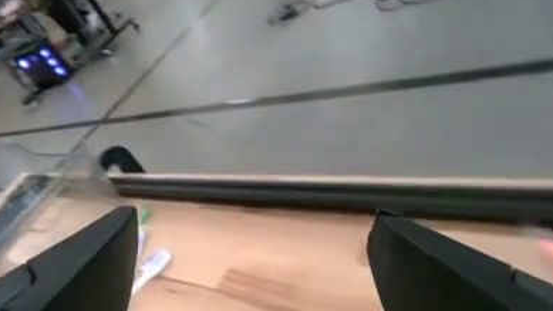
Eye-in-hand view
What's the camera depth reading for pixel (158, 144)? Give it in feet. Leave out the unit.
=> 9.0
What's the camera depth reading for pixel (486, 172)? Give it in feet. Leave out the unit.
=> 5.2
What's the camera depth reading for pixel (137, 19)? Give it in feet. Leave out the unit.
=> 16.6
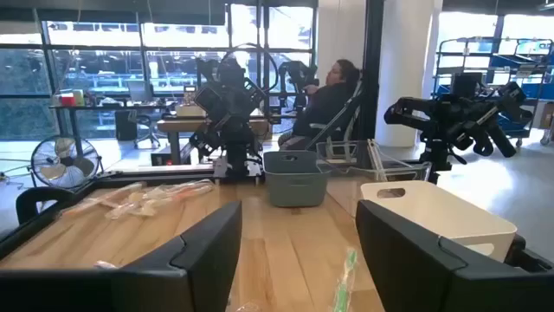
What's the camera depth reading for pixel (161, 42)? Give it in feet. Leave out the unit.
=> 13.1
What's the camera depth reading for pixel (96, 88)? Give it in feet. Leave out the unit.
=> 13.3
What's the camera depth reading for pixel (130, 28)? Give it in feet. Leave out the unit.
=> 12.9
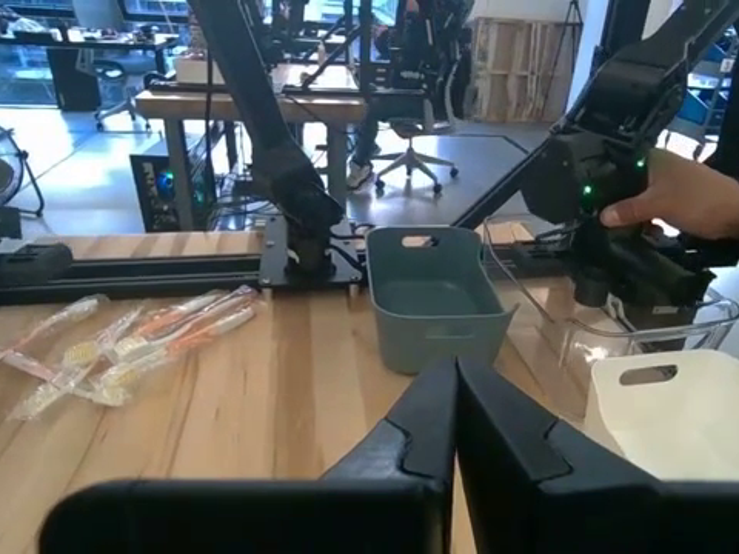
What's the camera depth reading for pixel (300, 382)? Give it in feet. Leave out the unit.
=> 1.6
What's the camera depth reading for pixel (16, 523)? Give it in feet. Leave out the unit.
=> 1.2
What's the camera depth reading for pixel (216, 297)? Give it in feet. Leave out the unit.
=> 2.0
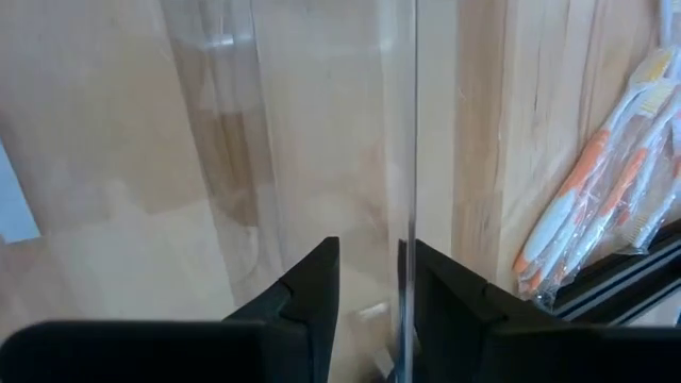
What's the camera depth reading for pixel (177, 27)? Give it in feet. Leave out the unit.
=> 0.4
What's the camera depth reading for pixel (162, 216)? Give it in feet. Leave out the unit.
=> 0.4
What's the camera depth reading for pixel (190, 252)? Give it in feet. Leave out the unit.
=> 0.5
